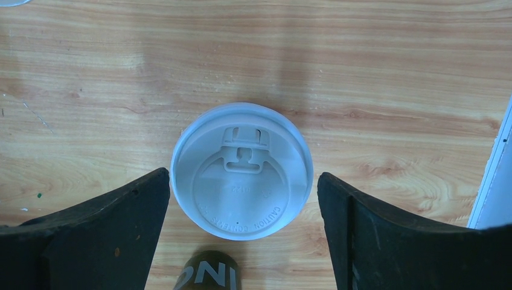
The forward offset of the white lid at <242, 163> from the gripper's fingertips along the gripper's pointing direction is 0.7 centimeters.
